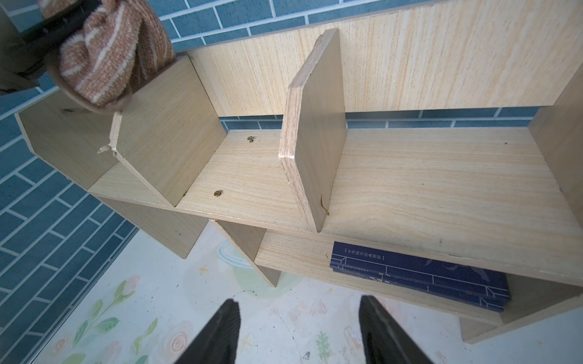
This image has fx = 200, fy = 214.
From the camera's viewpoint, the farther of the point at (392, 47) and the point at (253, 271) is the point at (253, 271).
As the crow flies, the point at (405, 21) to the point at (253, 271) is 18.0 inches.
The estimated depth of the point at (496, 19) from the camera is 6.2 inches.
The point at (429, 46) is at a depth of 7.1 inches.
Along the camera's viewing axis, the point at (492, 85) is 7.3 inches out.
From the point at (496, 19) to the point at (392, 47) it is 2.8 inches.
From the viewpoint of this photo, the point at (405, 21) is 6.8 inches away.
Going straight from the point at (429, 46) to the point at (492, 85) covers 2.7 inches.
